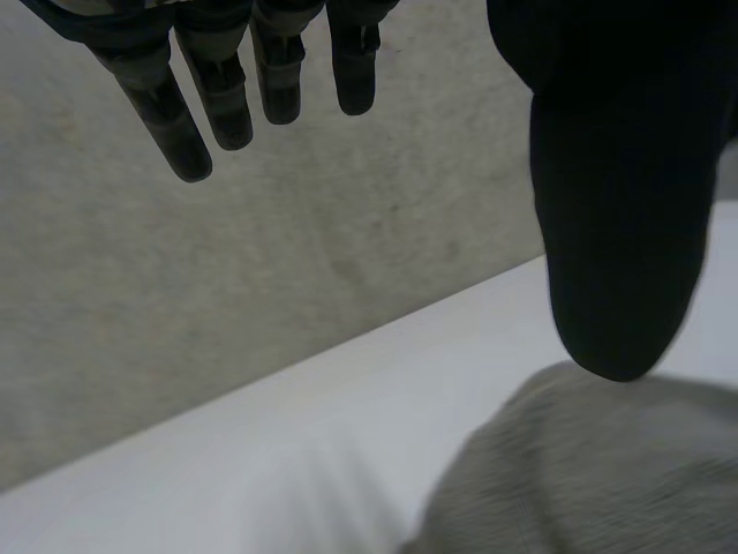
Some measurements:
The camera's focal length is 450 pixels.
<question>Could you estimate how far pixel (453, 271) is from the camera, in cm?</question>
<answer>75.5 cm</answer>
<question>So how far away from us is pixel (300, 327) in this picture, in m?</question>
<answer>0.680 m</answer>
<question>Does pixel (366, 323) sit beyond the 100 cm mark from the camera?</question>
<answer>no</answer>
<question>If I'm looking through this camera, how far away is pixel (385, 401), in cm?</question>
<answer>54.1 cm</answer>
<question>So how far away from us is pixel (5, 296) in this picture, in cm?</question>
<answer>55.8 cm</answer>
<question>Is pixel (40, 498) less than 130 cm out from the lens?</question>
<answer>yes</answer>
